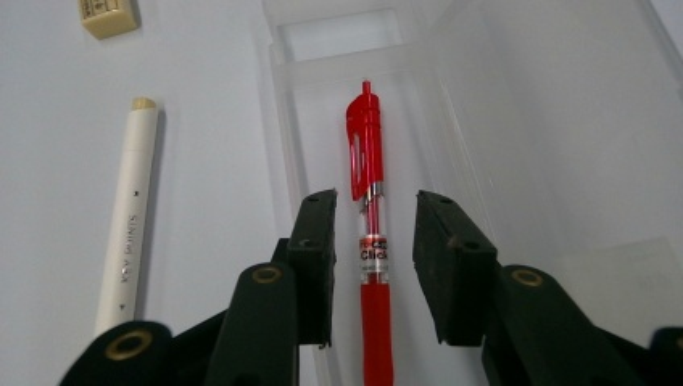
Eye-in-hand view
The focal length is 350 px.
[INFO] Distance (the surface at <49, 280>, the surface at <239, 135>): 0.105 meters
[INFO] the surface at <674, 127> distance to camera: 0.168 meters
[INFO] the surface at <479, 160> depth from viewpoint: 0.165 meters
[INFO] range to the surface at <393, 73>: 0.180 meters
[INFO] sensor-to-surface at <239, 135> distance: 0.171 meters
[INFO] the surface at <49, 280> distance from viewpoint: 0.154 meters
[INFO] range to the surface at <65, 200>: 0.164 meters
